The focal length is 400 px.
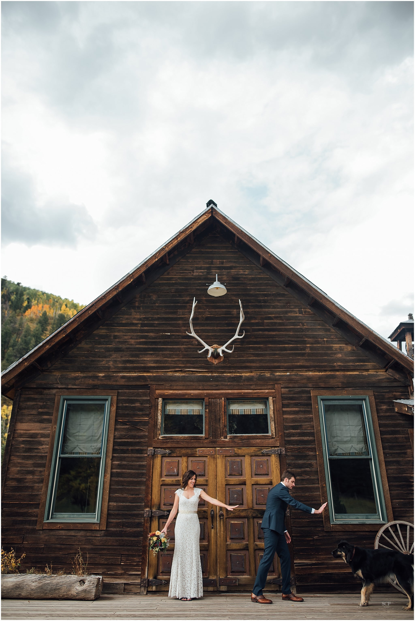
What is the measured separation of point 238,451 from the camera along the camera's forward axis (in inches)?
309

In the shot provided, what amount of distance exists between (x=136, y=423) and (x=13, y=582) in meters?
3.12

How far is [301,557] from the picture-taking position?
732 cm

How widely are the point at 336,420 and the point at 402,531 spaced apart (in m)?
2.21

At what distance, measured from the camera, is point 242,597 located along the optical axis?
669 cm

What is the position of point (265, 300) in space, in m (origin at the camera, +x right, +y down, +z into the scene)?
(1.29, -0.23, 9.02)

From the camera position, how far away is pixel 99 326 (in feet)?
28.7

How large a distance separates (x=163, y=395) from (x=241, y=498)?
97.2 inches

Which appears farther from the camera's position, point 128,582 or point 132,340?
point 132,340

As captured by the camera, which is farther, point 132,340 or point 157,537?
point 132,340

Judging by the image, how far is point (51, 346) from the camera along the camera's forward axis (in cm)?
812

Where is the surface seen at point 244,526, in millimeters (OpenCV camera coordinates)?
(681, 3971, 7418)

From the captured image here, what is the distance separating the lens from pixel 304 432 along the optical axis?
802 cm

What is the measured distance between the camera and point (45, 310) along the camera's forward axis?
70562 millimetres

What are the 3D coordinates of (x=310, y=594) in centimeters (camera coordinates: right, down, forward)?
(179, 496, 702)

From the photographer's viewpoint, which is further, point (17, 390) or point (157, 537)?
point (17, 390)

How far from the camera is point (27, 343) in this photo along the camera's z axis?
175 ft

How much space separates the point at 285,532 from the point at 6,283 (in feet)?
270

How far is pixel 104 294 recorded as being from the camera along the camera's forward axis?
27.5ft

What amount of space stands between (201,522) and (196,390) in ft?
7.96

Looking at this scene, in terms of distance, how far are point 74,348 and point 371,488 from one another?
6609mm
